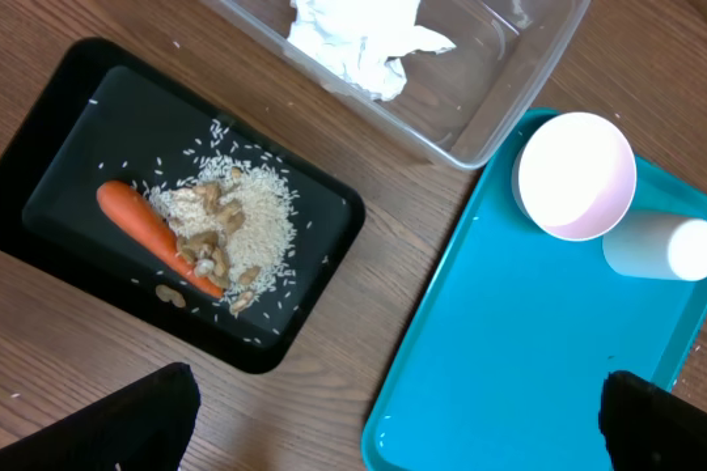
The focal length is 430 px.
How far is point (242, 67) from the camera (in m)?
0.387
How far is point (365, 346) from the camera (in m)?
0.427
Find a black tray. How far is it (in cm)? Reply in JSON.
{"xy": [115, 115], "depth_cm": 37.0}
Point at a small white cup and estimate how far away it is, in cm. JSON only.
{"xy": [663, 246], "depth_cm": 38.6}
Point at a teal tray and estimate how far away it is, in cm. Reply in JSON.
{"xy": [534, 321], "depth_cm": 45.3}
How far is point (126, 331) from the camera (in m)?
0.388
